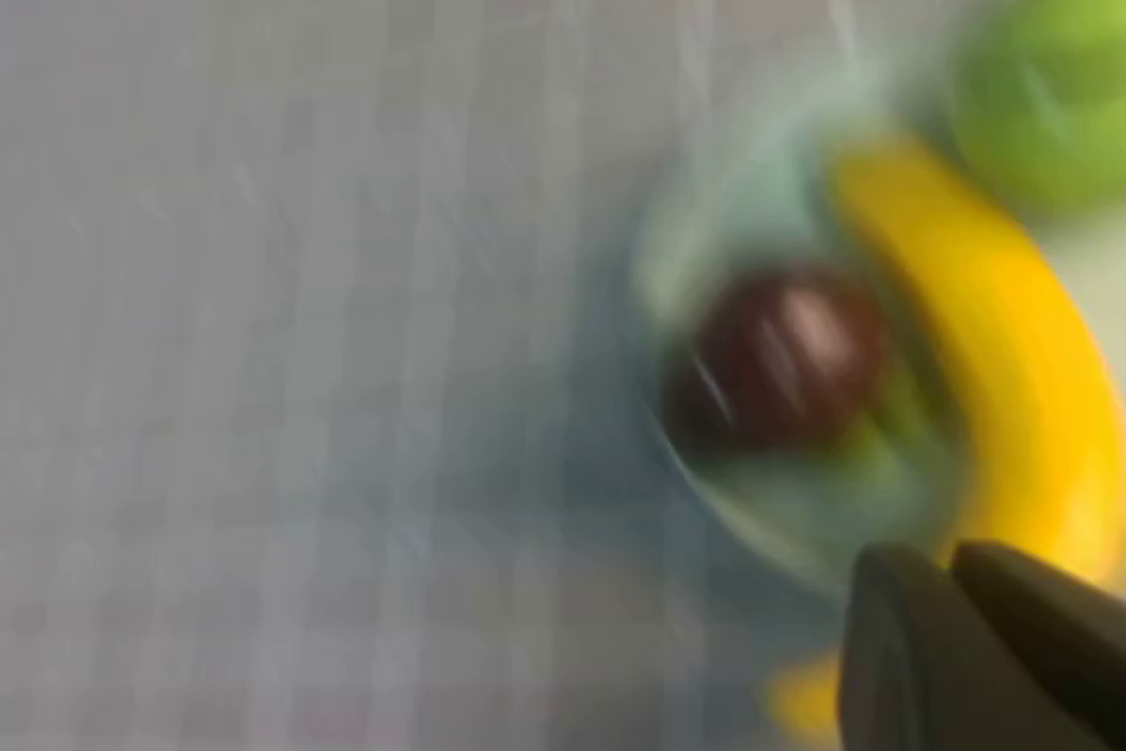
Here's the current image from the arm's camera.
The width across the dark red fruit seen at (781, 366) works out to 57 mm.
